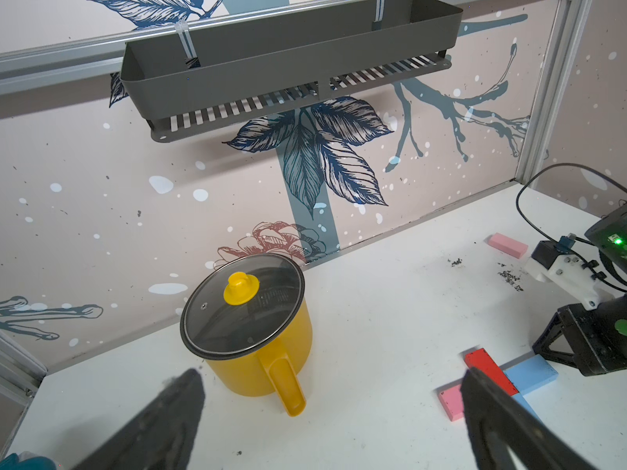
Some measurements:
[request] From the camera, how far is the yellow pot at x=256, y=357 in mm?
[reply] About 320 mm.
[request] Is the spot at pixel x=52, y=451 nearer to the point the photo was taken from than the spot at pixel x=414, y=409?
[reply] No.
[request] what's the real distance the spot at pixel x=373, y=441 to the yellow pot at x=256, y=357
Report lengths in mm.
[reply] About 173 mm.
